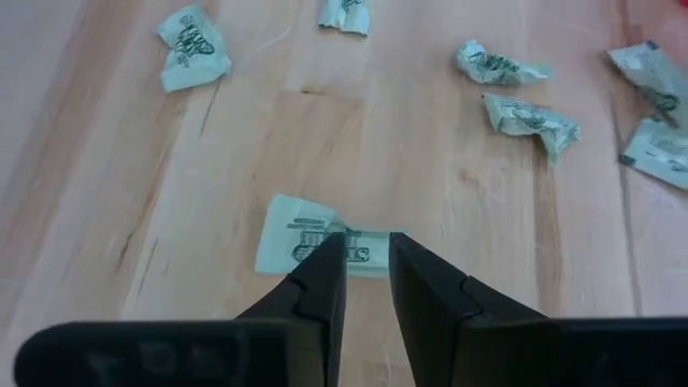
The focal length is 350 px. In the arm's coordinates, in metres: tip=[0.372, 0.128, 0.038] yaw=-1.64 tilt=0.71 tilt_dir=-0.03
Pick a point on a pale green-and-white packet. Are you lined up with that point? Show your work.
Pale green-and-white packet: pixel (490, 69)
Where the gripper would land, going straight down: (370, 268)
Offset right in the image ≈ 0.066 m
Offset up in the image ≈ 0.103 m
Image right, in the arm's axes = (cos(yaw), sin(yaw)) = (cos(-1.64), sin(-1.64)) = (-0.069, -0.998)
Image up, in the arm's axes = (-sin(yaw), cos(yaw)) = (0.998, -0.069)
Move = offset right × image right + offset up × image up = 0.066 × (-0.069, -0.998) + 0.103 × (0.998, -0.069) = (0.098, -0.073) m
Target = tip + move = (0.372, 0.128) + (0.098, -0.073) = (0.470, 0.055) m
Length of the move = √(0.098² + (-0.073)²) = 0.122 m
Lined up (within 0.02 m)? 0.122 ≥ 0.02, so no
